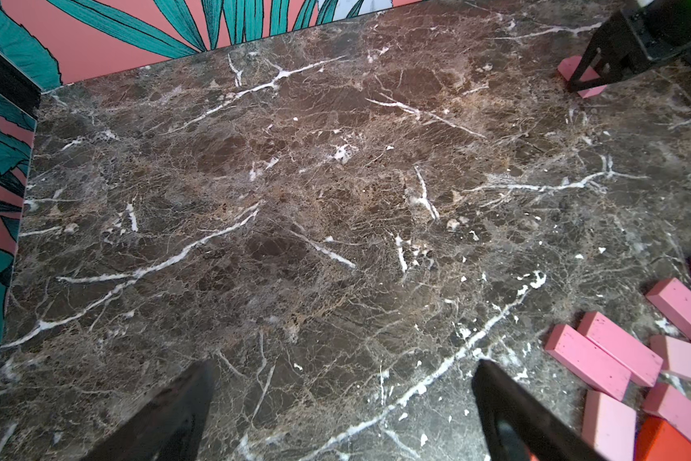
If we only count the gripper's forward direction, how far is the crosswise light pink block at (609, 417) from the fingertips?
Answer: 0.074 m or so.
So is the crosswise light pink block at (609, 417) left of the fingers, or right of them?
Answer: Hmm, right.
